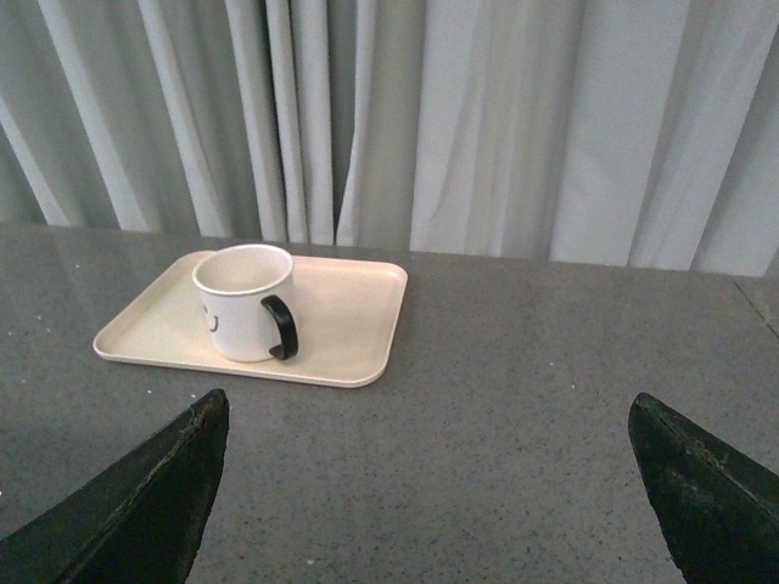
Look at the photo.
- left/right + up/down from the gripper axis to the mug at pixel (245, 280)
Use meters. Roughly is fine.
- 0.16 m to the left and 0.17 m down.
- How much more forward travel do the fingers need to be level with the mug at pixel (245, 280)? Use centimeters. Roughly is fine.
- Around 37 cm.
